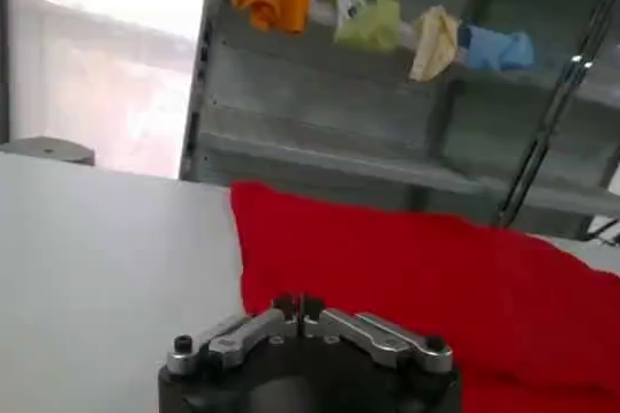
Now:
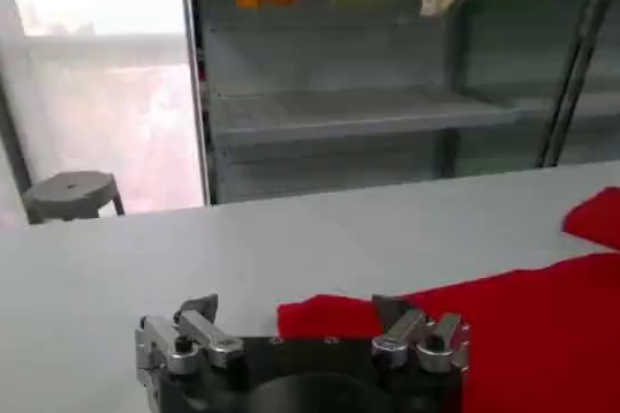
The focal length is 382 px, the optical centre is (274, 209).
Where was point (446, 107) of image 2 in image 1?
[417, 166]
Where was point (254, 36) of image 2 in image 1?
[260, 59]
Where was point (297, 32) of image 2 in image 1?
[300, 67]
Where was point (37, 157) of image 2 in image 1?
[22, 116]
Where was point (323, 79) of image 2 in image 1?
[314, 114]
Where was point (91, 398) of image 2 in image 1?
[22, 285]
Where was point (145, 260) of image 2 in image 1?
[103, 203]
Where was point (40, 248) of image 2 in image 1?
[9, 172]
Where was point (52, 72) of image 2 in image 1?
[61, 41]
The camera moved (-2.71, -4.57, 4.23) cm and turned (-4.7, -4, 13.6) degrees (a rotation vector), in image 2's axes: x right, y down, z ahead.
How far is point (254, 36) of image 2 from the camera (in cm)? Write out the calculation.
Match in image 1: (260, 59)
Lens distortion: small
Without the rotation = (260, 59) rotated by (4.7, 4, -13.6) degrees = (247, 27)
Disparity in y = 27 - 36 = -9 px, too small to triangulate
Depth by eye ≈ 120.0 cm
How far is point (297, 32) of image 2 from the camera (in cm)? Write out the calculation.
Match in image 1: (300, 67)
Lens distortion: small
Without the rotation = (300, 67) rotated by (4.7, 4, -13.6) degrees = (289, 24)
Disparity in x = 289 - 297 = -8 px, too small to triangulate
Depth by eye ≈ 122.0 cm
